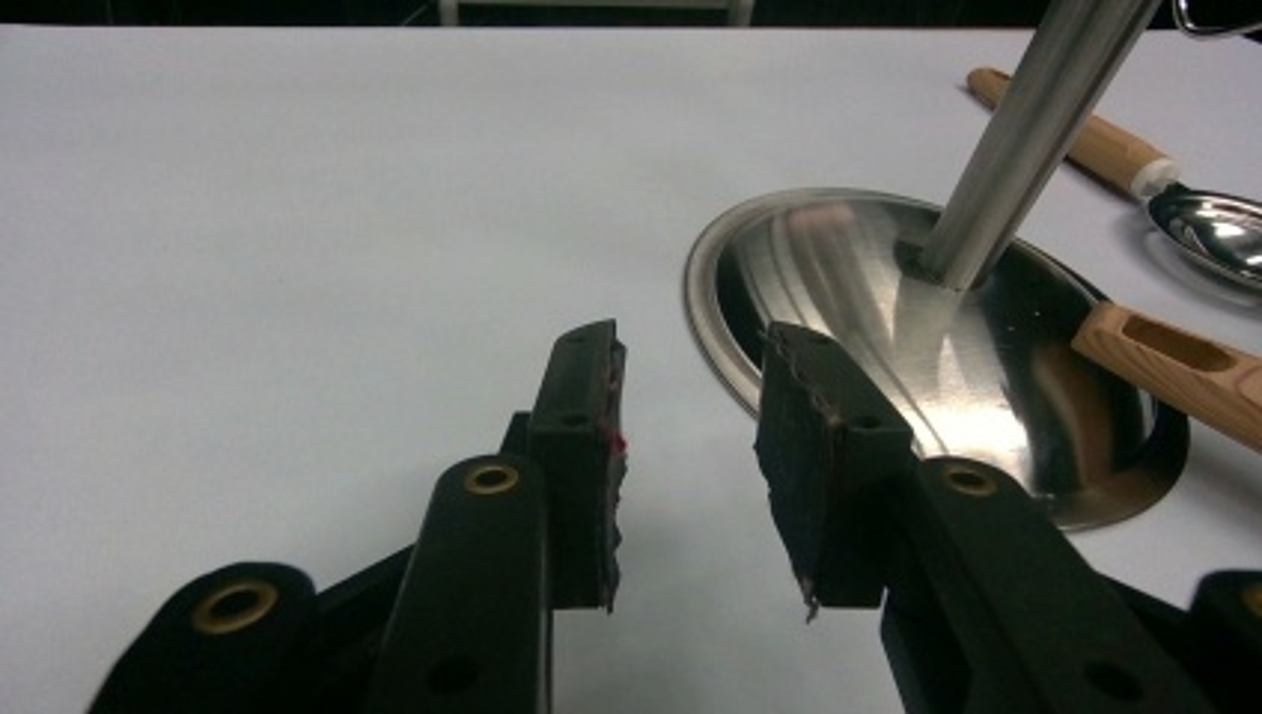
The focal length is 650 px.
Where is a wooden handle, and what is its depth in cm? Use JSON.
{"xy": [1195, 373], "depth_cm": 15.9}
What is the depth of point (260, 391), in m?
0.153
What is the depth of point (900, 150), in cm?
28.8
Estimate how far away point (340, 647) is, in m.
0.061
